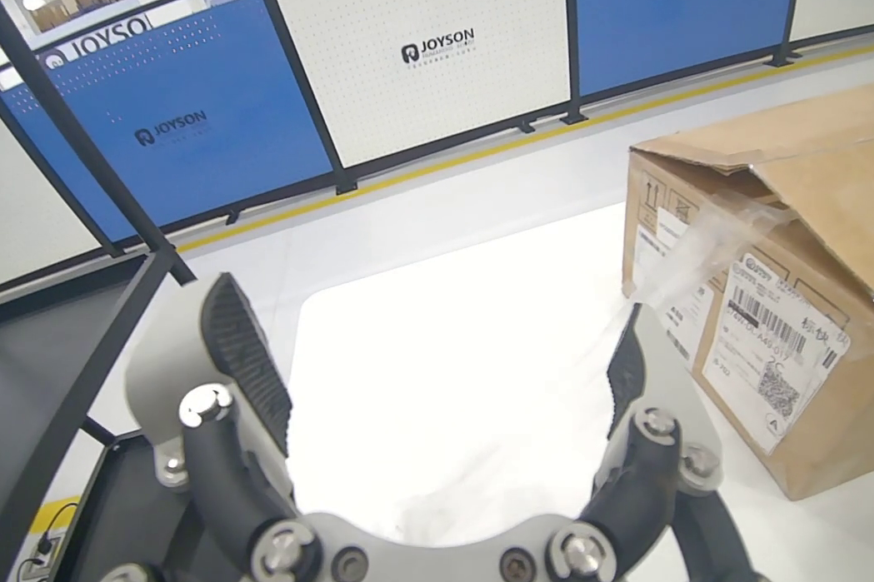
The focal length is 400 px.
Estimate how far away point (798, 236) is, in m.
0.208
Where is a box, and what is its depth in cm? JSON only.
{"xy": [822, 340], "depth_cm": 19.2}
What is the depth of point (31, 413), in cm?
33.8
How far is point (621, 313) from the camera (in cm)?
41.0
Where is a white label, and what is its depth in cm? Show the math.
Location: (775, 350)
Edges: (718, 320), (812, 397)
Apparent size = sqrt((812 - 718)^2 + (397 - 320)^2) = 122 px
Physical size: about 7.4 cm
Distance = focal length * physical size / apparent size = 400 * 7.4 / 122 = 24.3 cm
